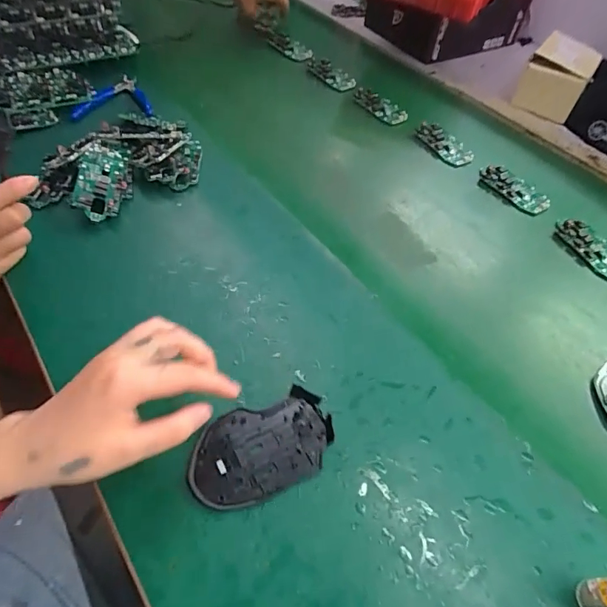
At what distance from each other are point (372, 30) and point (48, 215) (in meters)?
0.696

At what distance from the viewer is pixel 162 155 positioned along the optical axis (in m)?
0.521

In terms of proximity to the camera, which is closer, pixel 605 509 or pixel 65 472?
pixel 65 472

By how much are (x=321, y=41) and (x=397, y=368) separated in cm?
74.6

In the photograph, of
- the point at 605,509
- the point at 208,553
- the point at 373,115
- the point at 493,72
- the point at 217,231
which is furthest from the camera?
the point at 493,72

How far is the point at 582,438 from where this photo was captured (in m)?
0.373

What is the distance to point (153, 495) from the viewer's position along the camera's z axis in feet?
1.073

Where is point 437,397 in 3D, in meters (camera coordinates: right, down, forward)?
(0.118, 0.083, 0.384)

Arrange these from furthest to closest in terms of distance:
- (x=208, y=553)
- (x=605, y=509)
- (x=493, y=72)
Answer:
(x=493, y=72)
(x=605, y=509)
(x=208, y=553)

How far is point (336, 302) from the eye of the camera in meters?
0.437

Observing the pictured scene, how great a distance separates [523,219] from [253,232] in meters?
0.336

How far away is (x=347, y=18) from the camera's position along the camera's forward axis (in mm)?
900

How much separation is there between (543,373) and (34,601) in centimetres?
50.8

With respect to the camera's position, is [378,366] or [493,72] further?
[493,72]

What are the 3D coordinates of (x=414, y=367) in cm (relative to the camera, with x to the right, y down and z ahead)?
(10.3, 6.0, 40.4)

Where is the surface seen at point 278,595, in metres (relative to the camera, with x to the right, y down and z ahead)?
(-0.017, 0.196, 0.291)

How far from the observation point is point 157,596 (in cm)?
28.8

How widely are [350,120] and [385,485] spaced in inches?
21.56

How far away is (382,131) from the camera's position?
2.181 ft

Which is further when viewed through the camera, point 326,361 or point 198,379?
point 326,361

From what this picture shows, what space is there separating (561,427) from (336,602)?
0.786 feet

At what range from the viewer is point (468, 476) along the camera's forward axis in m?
0.342

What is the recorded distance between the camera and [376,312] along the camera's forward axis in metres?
0.440
